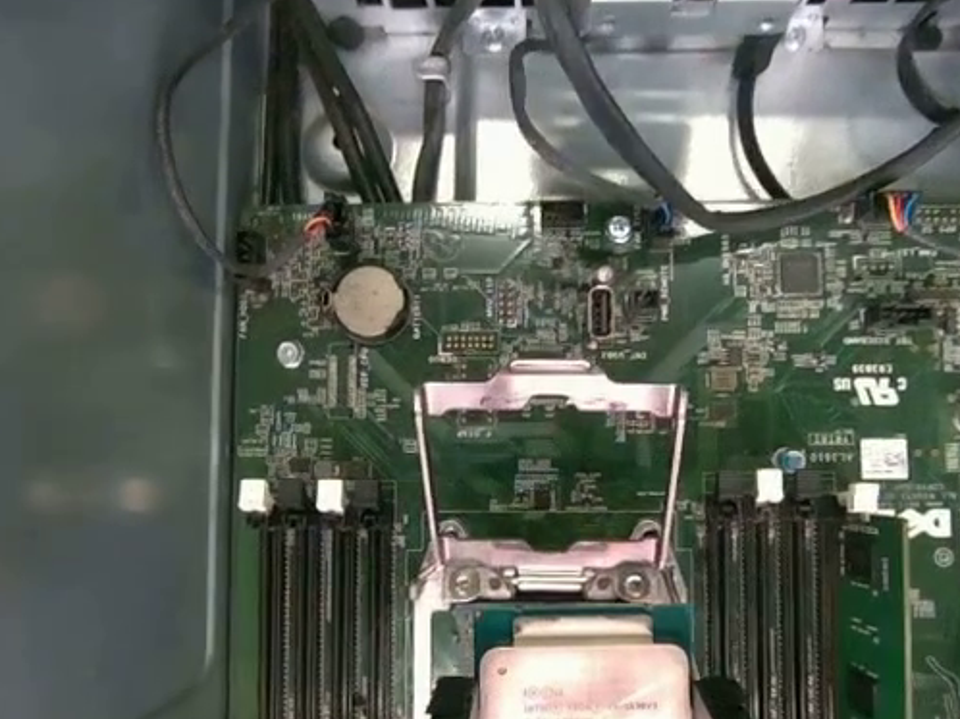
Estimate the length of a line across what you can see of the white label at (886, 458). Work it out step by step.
Physical span ≈ 1.4 cm
Endpoints: (860, 458), (908, 458)
Span in pixels = 908 - 860 = 48 px
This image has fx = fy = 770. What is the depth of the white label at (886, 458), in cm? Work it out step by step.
Depth = focal length × physical span / span in pixels = 770 × 1.4 / 48 = 22.5 cm
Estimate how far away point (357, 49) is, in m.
0.243
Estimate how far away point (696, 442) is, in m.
0.216
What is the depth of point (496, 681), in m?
0.156
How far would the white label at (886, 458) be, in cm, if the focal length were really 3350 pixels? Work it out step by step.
Depth = focal length × physical span / span in pixels = 3350 × 1.4 / 48 = 97.7 cm
